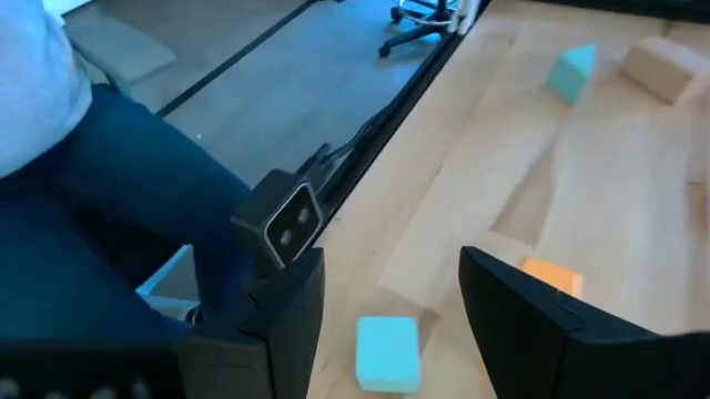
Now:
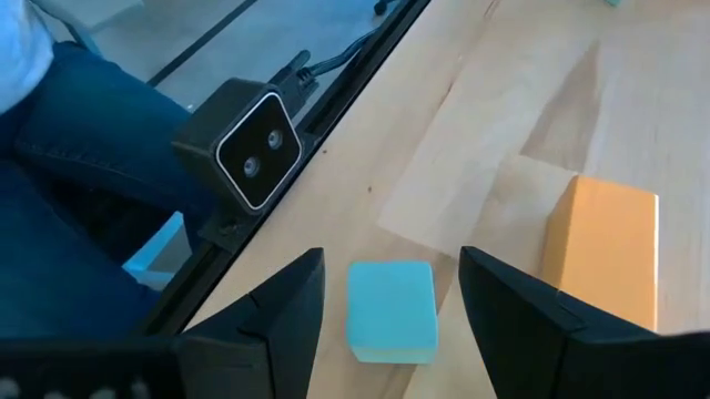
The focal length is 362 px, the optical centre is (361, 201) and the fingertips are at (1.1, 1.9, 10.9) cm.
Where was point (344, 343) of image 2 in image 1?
[351, 376]
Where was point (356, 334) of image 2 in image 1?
[361, 369]
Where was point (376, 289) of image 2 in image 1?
[377, 338]
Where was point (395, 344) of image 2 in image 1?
[389, 377]
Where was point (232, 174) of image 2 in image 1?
[273, 244]
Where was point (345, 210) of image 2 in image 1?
[353, 268]
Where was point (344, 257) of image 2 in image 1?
[352, 308]
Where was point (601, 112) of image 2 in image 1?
[555, 197]
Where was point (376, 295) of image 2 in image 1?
[377, 342]
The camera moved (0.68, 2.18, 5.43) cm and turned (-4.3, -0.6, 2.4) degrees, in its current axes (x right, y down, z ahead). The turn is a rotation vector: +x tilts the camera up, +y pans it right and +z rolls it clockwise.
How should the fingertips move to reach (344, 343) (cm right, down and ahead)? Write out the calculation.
Same point in image 1: (351, 376)
Lens distortion: small
With the camera's turn undone = (351, 376) rotated by (4.3, 0.6, -2.4) degrees = (362, 344)
Disparity in x = 362 − 344 = 18 px
Pixels from centre = 362 − 361 = 1 px
Depth = (focal length × move right − pixels from centre × move ahead) / disparity = (362 × 0.68 − 1 × 5.43) / 18 = (246.16 − 5.43) / 18 = 240.73 / 18 = 13.4 cm
Right of the camera = (x − centre x) × depth / focal length = (344 − 361) × 13.4 / 362 = -0.6 cm
Down from the camera = (y − centre y) × depth / focal length = (343 − 201) × 13.4 / 362 = 5.3 cm
Offset = (right, down, depth) − fingertips = (-0.6, 5.3, 13.4) − (1.1, 1.9, 10.9) = (-1.7, 3.4, 2.5) cm
Between the fingers? no
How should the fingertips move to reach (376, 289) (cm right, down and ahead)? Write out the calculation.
Same point in image 1: (377, 338)
Lens distortion: small
With the camera's turn undone = (377, 338) rotated by (4.3, 0.6, -2.4) degrees = (385, 307)
Disparity in y = 307 − 289 = 18 px
Pixels from centre = 307 − 201 = 106 px
Depth = (focal length × move down − pixels from centre × move ahead) / disparity = (362 × 2.18 − 106 × 5.43) / 18 = (789.16 − 575.58) / 18 = 213.58 / 18 = 11.9 cm
Right of the camera = (x − centre x) × depth / focal length = (376 − 361) × 11.9 / 362 = 0.5 cm
Down from the camera = (y − centre y) × depth / focal length = (289 − 201) × 11.9 / 362 = 2.9 cm
Offset = (right, down, depth) − fingertips = (0.5, 2.9, 11.9) − (1.1, 1.9, 10.9) = (-0.6, 1.0, 1.0) cm
Between the fingers? maybe
